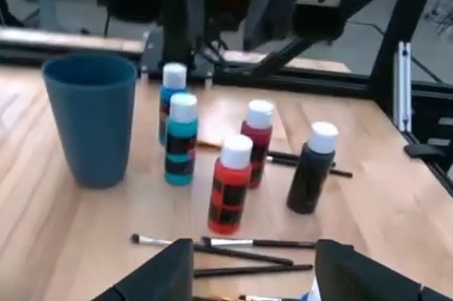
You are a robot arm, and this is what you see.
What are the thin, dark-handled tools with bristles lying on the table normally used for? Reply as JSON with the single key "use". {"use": "applying paint"}
How far should the jaws open to grab the dark blue cup located at (91, 116)? No need to be exact. 7 centimeters
Need the dark blue cup located at (91, 116)'s length. No need to be exact. 14 centimeters
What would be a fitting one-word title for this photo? Painting
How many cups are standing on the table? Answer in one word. One
